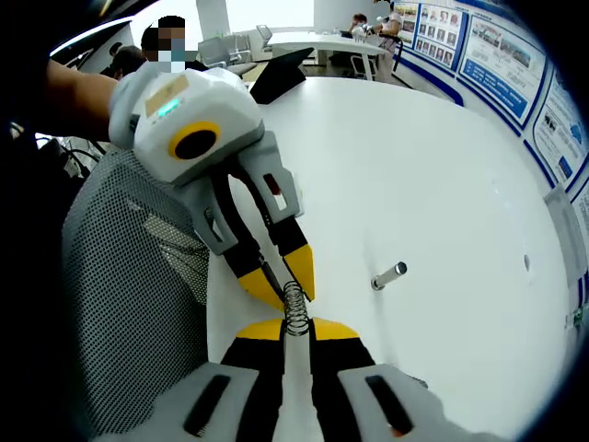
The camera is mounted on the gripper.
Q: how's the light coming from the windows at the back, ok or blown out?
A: Blown out, very bright white
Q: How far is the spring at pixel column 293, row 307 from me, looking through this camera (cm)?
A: 13.2 cm.
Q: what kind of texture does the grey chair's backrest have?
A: Mesh, with small holes
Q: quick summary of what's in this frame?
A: Two grippers with yellow-and-black fingers meet at a small metal coil over a white table, with a metal pin standing nearby and an office-like room behind.
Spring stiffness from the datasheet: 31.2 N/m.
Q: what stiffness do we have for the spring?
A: 31.2 N/m
